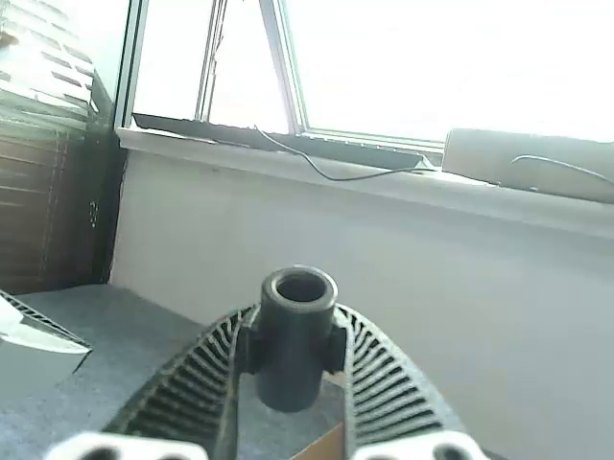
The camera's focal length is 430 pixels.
Operator: closer one? the box near <324, 447> / the pale wall near <480, 287>
Robot: box
Operator: Is it the sleeve near <291, 365> or point <360, 103> that's closer to the camera?
Robot: sleeve near <291, 365>
Operator: What's the depth to point <440, 373>, in inches? Digits only.
Robot: 19
Operator: Work out how far point <19, 316> is from the camera's viewpoint. Use inches. Digits only.
Robot: 7
Operator: From the viewpoint of this shot, is point <396, 420> under 6.4 in away? Write 1 for yes and 0 for no.
Robot: 1
